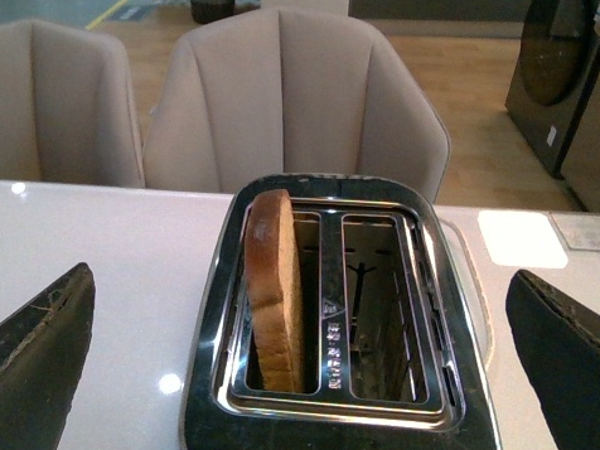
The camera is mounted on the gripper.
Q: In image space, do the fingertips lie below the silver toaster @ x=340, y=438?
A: No.
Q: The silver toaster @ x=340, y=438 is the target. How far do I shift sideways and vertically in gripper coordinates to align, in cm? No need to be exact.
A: It's 3 cm to the right and 14 cm down.
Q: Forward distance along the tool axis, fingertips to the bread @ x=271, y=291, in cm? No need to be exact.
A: 11 cm more.
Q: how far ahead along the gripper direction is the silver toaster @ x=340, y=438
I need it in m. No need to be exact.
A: Still 0.06 m.
